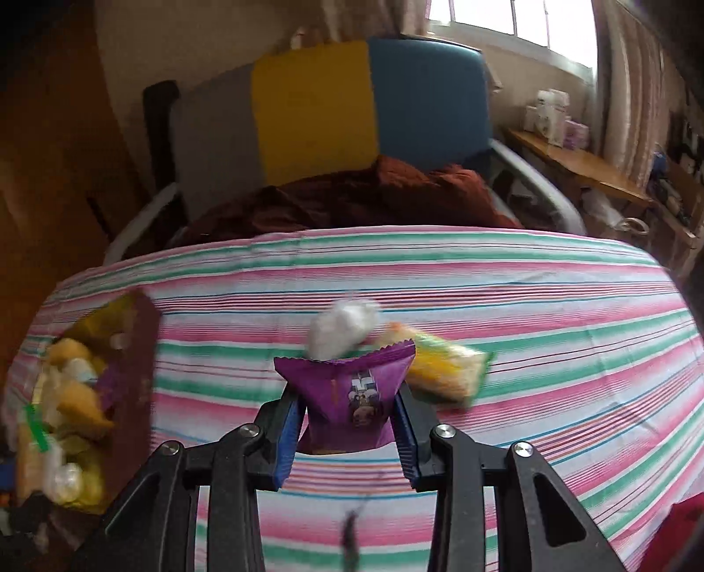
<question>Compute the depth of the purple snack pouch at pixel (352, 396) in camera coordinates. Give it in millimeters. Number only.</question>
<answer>94</answer>
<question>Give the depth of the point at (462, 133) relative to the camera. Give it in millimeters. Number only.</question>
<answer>650</answer>
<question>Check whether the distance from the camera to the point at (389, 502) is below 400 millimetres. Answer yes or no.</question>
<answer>Yes.</answer>
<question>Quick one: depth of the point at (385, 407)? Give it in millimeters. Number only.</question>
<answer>96</answer>
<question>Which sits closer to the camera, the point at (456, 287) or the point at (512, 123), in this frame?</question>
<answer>point at (456, 287)</answer>
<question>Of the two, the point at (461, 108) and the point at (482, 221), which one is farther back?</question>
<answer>point at (461, 108)</answer>
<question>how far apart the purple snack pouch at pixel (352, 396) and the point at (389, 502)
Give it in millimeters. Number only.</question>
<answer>130</answer>
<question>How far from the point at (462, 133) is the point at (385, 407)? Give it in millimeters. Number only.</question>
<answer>869</answer>
